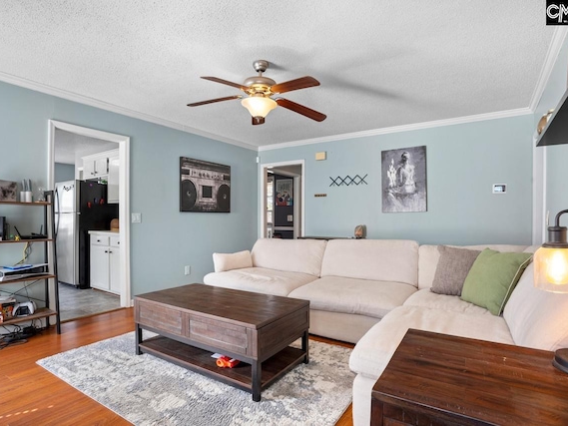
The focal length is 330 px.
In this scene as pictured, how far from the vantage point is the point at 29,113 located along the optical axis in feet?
9.92

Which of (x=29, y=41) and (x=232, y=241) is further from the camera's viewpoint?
(x=232, y=241)

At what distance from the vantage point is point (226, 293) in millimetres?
2632

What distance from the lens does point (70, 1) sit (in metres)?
1.88

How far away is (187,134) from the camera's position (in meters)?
4.59

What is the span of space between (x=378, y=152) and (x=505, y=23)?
8.53 feet

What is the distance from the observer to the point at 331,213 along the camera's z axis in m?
5.13

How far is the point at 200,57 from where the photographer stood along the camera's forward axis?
2.54m

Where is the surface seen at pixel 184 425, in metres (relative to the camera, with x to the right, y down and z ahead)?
(-0.52, 1.10, 1.67)

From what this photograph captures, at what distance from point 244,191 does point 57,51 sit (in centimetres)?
343

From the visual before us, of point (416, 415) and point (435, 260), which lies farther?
point (435, 260)

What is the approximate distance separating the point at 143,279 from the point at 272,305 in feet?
7.89

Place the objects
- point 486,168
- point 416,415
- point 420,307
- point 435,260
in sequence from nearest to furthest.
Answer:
point 416,415
point 420,307
point 435,260
point 486,168

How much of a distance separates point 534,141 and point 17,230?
17.7ft

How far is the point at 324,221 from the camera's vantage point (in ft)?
17.1

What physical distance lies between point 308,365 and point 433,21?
2.46 metres

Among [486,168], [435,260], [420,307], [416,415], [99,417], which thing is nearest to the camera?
[416,415]

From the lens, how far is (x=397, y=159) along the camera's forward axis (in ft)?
15.0

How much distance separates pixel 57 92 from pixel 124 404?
2977 millimetres

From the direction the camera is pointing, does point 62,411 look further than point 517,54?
No

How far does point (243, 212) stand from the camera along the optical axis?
5.56m

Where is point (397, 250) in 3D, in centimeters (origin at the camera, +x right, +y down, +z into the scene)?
(114, 38, 331)

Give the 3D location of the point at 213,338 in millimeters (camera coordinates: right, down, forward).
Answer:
(-448, 793, 2046)
